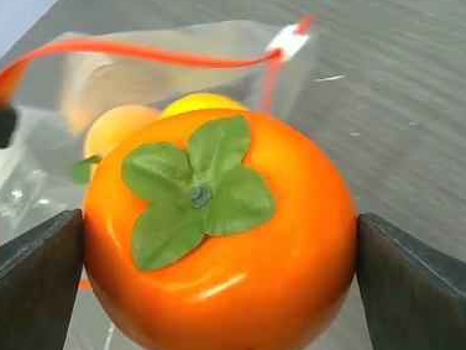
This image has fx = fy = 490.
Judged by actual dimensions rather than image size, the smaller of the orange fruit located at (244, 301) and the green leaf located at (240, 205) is the green leaf.
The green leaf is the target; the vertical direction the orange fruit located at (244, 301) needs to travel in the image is up.
